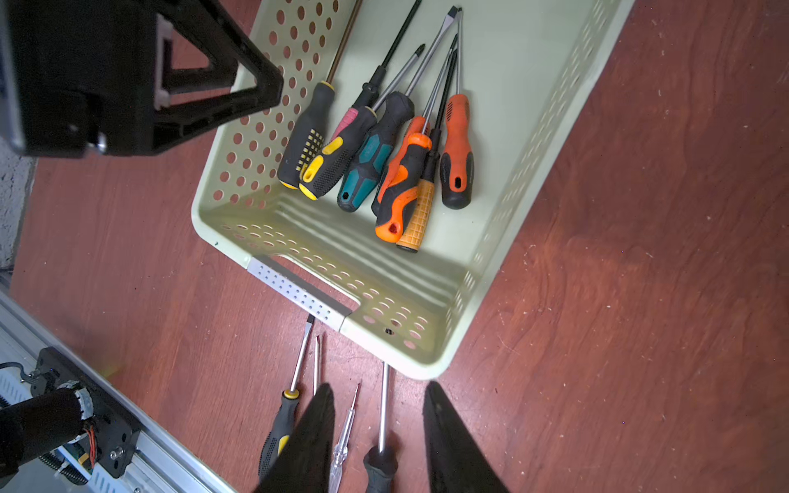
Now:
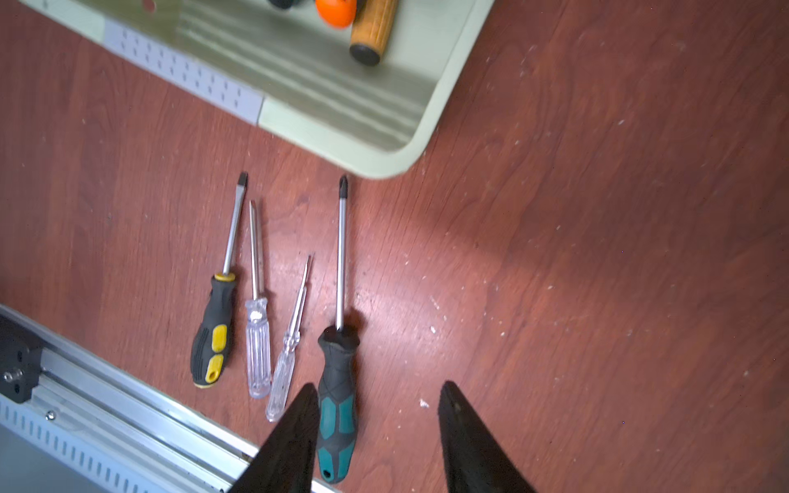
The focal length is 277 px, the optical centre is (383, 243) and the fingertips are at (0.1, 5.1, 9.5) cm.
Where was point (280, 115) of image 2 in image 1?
[354, 330]
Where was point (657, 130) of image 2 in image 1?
[640, 316]
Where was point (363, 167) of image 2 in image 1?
[409, 372]
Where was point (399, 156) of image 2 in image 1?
[433, 368]
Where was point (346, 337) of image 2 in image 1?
[387, 463]
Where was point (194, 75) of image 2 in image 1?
[301, 297]
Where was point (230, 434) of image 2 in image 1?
out of view
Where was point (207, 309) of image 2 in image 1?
[276, 420]
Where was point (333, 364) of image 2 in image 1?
[375, 485]
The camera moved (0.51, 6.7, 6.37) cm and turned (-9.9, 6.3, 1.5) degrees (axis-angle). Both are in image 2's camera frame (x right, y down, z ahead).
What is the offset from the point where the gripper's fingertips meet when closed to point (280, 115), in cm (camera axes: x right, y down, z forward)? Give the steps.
Match in image 1: (354, 330)
Lens distortion: small, but non-square pixels can throw off triangulation
Estimated depth ≈ 10.6 cm
Right of the camera ≈ -4.0 cm
Down from the camera ≈ -4.6 cm
From the fingertips = (right, down, depth) − fingertips = (-4.0, -4.6, 10.6) − (0.1, 5.1, 9.5) = (-4.1, -9.7, 1.1) cm
If I closed now, would that point be between the fingertips? no
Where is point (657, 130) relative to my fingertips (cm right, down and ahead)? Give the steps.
Match in image 1: (640, 316)
Lens distortion: small, but non-square pixels can throw off triangulation
Estimated depth ≈ 15.6 cm
Right of the camera ≈ 15.5 cm
Down from the camera ≈ -5.9 cm
From the fingertips = (right, down, depth) − fingertips = (15.5, -5.9, 15.6) − (0.1, 5.1, 9.5) = (15.4, -11.0, 6.1) cm
If I closed now, would that point be between the fingertips? no
